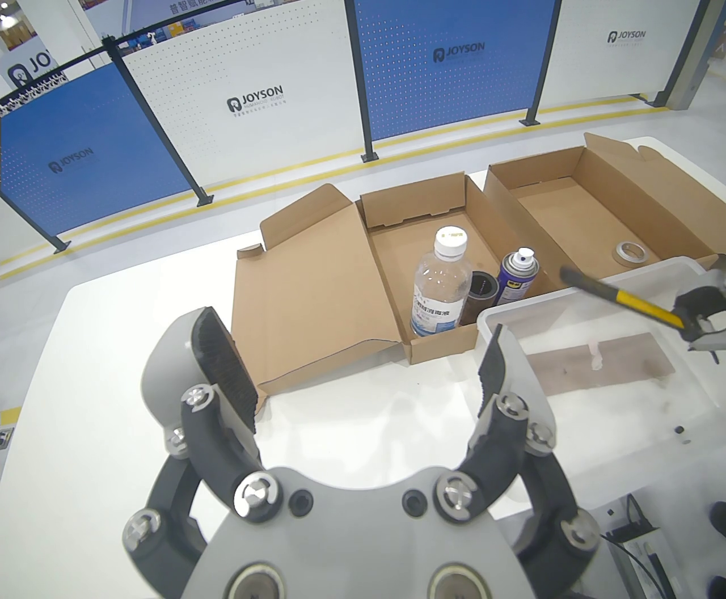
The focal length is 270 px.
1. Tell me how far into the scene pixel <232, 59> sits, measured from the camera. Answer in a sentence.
The camera is separated from pixel <232, 59> by 165.9 centimeters.
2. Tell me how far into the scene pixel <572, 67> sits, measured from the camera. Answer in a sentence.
The camera is separated from pixel <572, 67> by 198.8 centimeters.
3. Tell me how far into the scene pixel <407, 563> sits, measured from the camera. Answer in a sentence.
The camera is separated from pixel <407, 563> by 5.0 centimeters.
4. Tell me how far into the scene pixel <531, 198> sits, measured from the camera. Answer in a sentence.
The camera is separated from pixel <531, 198> by 54.0 centimeters.
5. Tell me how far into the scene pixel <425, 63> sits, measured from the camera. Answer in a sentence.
The camera is separated from pixel <425, 63> by 187.8 centimeters.
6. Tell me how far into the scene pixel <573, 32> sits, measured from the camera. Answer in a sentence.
The camera is separated from pixel <573, 32> by 178.2 centimeters.
